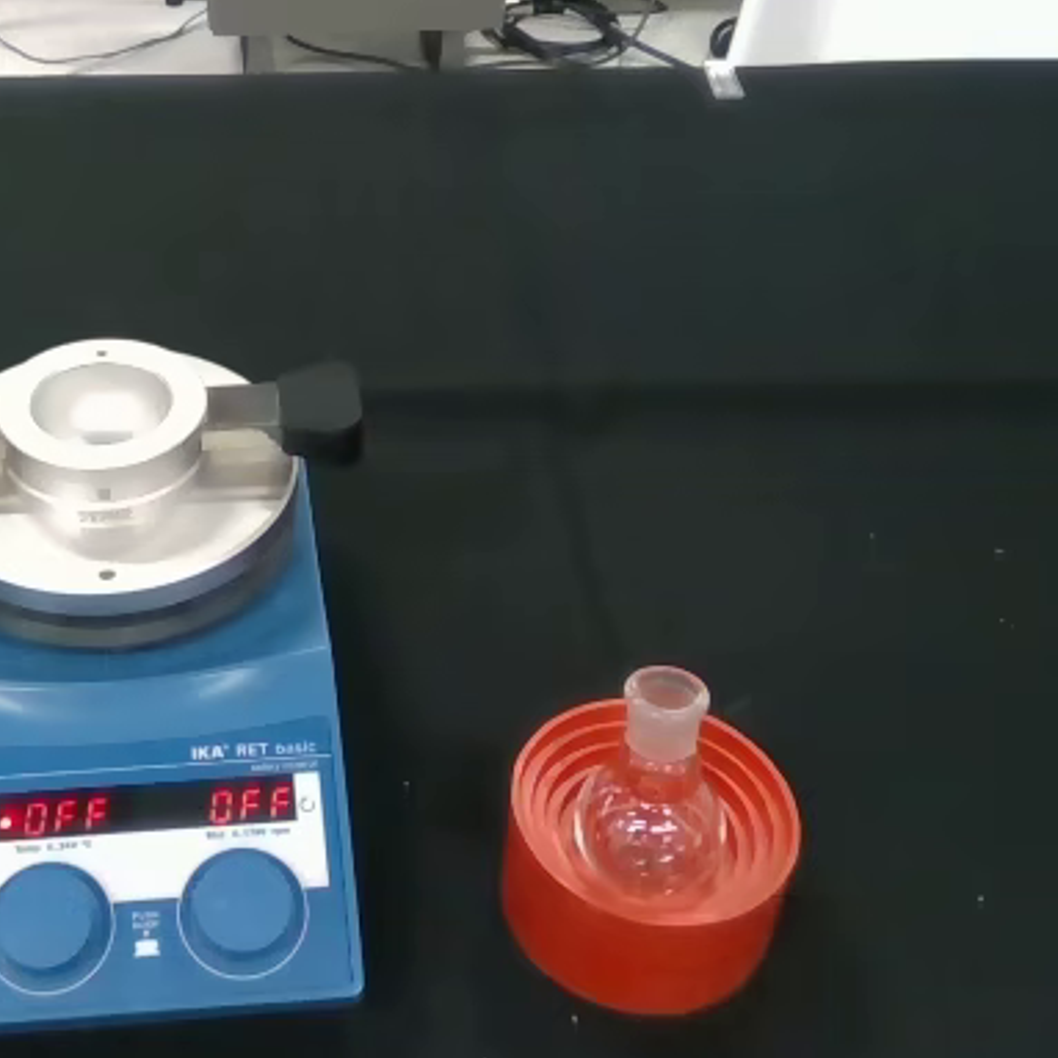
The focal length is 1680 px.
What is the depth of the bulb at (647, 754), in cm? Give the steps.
True span ≈ 7.5 cm
Opposite edges: (647, 669), (647, 899)
Span in the image = 899 − 669 = 230 px
Distance = focal length × true span ÷ span in the image = 1680 × 7.5 ÷ 230 = 54.8 cm
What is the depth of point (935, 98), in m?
1.048
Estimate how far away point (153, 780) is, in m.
0.568
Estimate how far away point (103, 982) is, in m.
0.531
